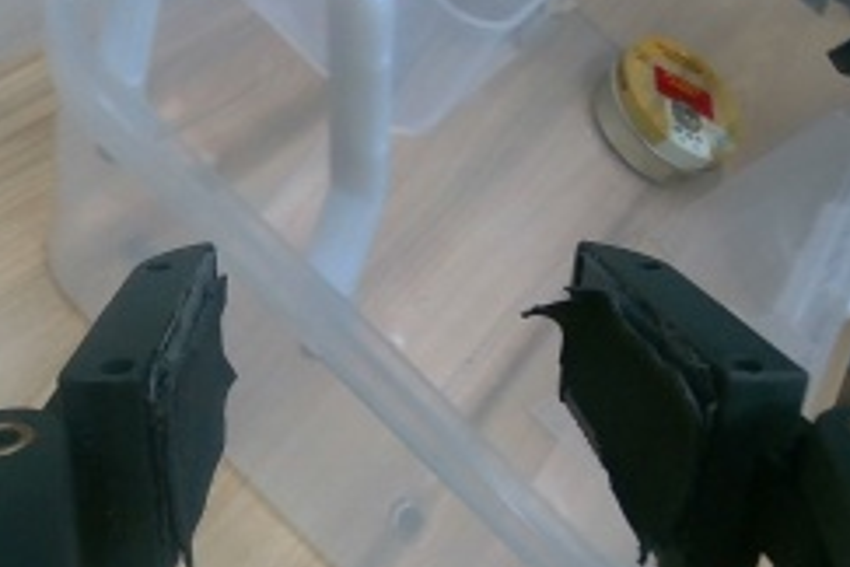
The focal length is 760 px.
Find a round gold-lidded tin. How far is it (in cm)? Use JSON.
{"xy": [666, 113], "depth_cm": 34.1}
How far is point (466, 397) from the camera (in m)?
0.270
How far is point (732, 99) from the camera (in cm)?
36.9
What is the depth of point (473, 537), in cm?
17.0
